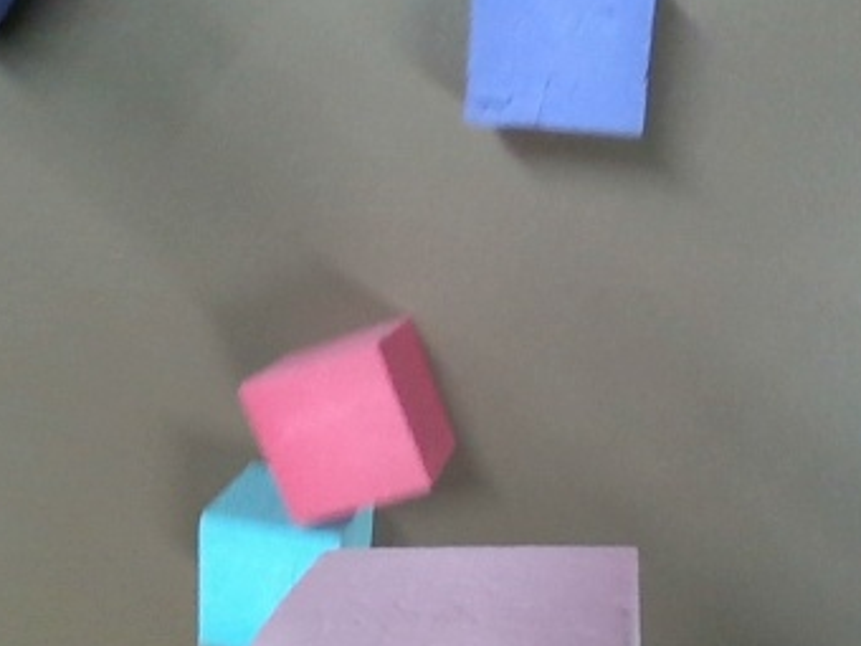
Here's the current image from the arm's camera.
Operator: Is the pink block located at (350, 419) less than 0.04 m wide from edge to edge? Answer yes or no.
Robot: No
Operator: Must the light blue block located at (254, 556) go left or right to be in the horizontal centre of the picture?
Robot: Right
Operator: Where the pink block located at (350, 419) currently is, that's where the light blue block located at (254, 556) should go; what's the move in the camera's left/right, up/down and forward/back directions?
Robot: 0.042 m to the right, 0.055 m up, 0.021 m back
